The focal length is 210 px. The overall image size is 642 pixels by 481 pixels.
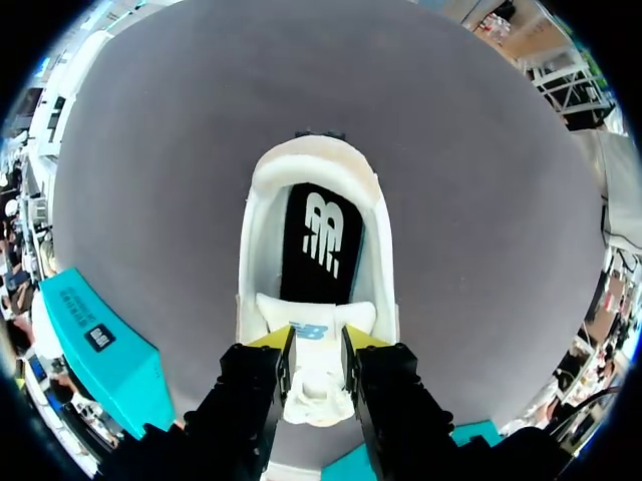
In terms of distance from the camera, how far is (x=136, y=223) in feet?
0.68

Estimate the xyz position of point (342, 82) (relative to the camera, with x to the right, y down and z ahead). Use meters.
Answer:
(0.023, -0.159, 0.161)

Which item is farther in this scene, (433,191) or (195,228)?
(195,228)

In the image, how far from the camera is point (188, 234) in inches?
8.03

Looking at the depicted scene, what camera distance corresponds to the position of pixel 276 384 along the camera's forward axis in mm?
64

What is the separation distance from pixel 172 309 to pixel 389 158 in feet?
1.04

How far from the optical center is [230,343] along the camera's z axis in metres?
0.23

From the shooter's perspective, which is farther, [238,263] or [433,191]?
[238,263]

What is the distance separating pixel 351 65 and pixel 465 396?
1.669 ft

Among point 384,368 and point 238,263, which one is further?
point 238,263

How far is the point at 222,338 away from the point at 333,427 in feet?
0.78

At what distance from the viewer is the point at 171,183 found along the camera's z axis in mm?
193

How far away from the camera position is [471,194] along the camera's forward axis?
0.17 m

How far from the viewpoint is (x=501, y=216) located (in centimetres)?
17.5

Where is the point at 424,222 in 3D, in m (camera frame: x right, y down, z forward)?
(0.101, -0.021, 0.185)

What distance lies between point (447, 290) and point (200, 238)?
27.4 centimetres

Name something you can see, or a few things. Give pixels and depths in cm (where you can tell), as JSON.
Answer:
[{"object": "white tongue", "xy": [313, 353]}, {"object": "black insole", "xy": [321, 242], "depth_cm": 15.2}]

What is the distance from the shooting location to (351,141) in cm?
17.4
